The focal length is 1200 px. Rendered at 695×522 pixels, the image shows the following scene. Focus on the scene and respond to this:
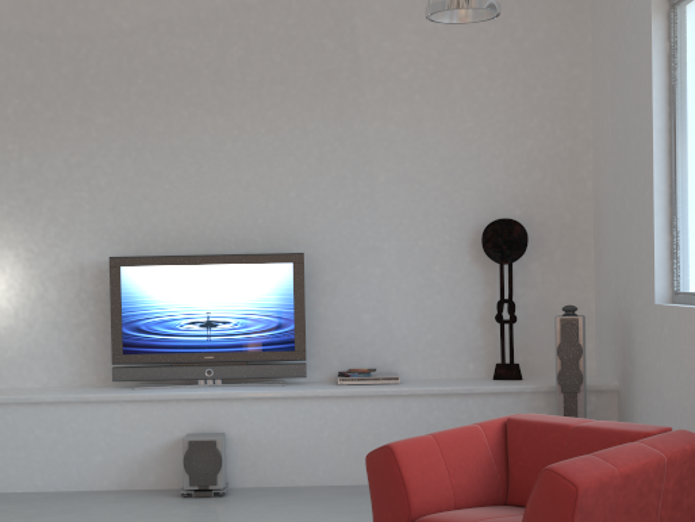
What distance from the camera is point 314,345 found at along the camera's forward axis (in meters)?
8.58

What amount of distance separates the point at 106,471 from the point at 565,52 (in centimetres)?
435

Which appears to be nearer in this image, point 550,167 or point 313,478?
point 313,478

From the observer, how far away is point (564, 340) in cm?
770

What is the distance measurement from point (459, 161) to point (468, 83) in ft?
1.84

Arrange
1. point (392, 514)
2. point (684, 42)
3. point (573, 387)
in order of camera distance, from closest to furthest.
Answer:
1. point (392, 514)
2. point (684, 42)
3. point (573, 387)

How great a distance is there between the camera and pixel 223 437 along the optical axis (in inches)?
303

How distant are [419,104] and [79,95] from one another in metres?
2.43

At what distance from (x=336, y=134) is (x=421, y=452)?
3.86m

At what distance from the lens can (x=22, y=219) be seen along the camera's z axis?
8.53 meters

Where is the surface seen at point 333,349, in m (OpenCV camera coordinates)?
(-0.10, 0.64, 8.59)

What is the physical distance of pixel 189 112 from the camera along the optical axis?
857 cm

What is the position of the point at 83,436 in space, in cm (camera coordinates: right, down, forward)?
(-177, 117, 793)

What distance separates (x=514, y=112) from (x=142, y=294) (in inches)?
116

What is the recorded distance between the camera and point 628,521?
4644mm

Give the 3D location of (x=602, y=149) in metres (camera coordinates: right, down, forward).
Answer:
(1.76, -0.77, 8.39)

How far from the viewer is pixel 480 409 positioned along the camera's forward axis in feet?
26.3

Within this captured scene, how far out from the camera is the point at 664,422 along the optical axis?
699 centimetres

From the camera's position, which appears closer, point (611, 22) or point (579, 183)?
point (611, 22)

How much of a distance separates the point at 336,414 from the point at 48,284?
2303mm

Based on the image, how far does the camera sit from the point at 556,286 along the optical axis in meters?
8.65

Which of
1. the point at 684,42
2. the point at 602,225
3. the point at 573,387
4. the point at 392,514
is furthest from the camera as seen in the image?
the point at 602,225

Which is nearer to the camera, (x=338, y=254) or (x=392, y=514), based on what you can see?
(x=392, y=514)
